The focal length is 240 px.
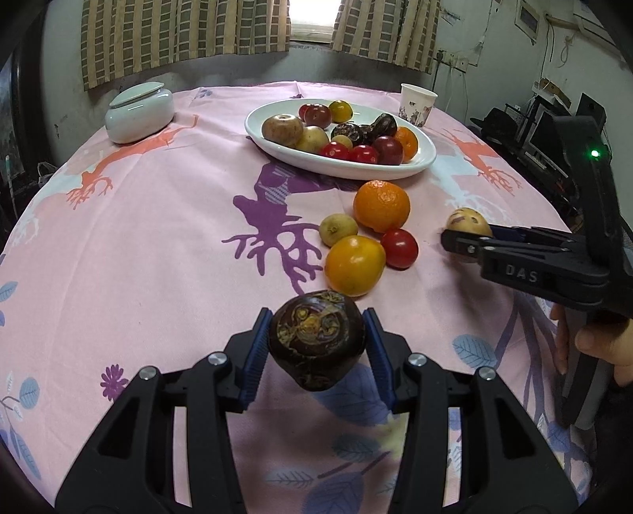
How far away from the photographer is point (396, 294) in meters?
0.165

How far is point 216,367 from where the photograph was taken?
2.77 inches

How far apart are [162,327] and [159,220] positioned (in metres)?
0.104

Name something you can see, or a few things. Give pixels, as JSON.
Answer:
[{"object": "bright window", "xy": [314, 17]}]

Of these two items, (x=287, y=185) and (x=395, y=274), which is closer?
(x=395, y=274)

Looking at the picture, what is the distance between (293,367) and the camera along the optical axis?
0.094m

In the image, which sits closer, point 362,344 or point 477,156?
point 362,344

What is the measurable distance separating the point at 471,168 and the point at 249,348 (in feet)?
1.313

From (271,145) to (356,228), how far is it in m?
0.123

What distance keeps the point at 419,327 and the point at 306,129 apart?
0.218 meters

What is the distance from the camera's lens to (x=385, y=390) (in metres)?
0.070

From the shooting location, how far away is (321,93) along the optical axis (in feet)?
1.535

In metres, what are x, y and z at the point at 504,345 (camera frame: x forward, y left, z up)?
(0.139, -0.149, -0.075)

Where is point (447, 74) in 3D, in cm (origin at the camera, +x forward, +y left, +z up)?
(87.0, -67.4, 91.1)

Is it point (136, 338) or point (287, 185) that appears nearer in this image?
point (136, 338)

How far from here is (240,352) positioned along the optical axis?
0.269 ft

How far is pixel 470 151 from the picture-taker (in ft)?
1.182

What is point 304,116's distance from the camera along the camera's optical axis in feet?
1.105
